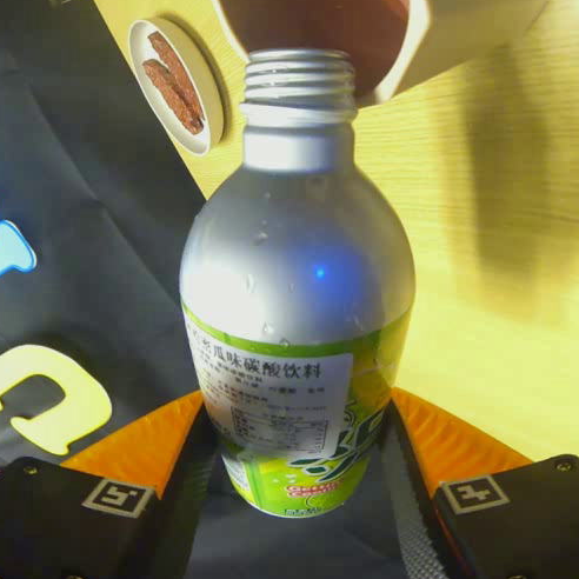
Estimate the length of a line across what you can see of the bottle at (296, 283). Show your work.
Physical size ≈ 5.5 cm
Edge pixels: (180, 283), (413, 283)
Size in the image = 413 - 180 = 233 px
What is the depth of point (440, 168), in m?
0.24
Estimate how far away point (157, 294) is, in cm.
71.1
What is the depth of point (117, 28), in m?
0.49
